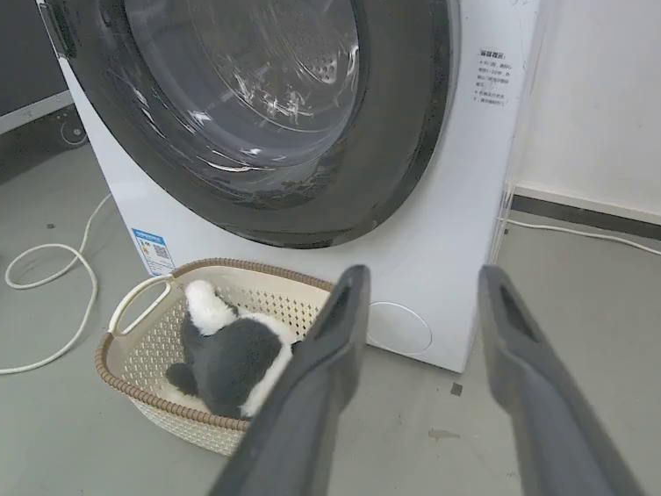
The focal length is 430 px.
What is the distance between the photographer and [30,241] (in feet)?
3.473

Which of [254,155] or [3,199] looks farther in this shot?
[3,199]

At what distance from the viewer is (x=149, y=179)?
695 millimetres

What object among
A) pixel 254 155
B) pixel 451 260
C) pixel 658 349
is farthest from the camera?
pixel 658 349

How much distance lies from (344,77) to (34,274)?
31.73 inches

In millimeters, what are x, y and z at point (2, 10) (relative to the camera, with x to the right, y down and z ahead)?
(-763, -556, 1128)

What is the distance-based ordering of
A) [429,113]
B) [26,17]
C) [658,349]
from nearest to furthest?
[429,113], [658,349], [26,17]

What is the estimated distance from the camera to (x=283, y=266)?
67.2 cm

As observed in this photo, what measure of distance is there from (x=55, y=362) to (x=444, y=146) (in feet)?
2.337

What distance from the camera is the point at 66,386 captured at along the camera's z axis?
2.408ft

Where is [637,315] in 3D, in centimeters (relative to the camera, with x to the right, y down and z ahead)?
(57.7, 12.8, 72.2)

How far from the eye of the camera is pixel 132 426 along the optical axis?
2.182 feet

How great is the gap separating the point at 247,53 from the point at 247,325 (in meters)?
0.347

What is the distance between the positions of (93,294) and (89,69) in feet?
1.529

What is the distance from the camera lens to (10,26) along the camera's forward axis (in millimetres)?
1150

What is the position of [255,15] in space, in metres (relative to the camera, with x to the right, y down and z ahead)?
(-0.081, -0.258, 0.500)

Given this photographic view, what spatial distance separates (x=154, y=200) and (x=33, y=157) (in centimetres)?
91.2

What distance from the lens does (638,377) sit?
62.5 centimetres

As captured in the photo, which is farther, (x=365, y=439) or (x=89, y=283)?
(x=89, y=283)

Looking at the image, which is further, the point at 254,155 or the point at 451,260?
the point at 254,155

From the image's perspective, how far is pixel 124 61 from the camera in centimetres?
56.2

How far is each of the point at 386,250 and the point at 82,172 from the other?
1068 millimetres

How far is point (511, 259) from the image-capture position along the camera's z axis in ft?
2.871
